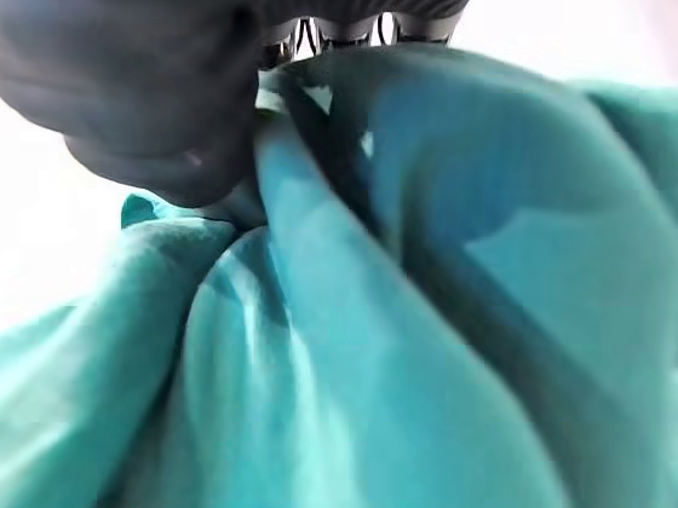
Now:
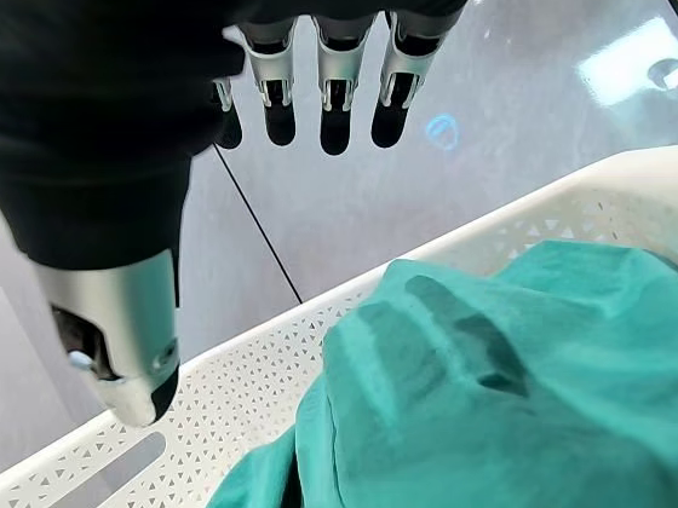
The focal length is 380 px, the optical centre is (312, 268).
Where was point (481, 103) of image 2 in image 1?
hidden
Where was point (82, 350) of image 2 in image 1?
moved
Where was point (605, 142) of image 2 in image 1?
out of view
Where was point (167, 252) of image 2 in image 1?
on the gripper
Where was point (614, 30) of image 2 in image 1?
out of view
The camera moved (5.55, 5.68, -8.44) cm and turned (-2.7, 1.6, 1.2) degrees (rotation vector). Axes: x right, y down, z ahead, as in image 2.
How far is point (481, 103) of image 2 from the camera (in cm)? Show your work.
Match in image 1: hidden, so can't triangulate
Estimated depth ~ 52.8 cm
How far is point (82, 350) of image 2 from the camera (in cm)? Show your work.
Match in image 1: it moved, so can't triangulate
Estimated depth ~ 6.6 cm
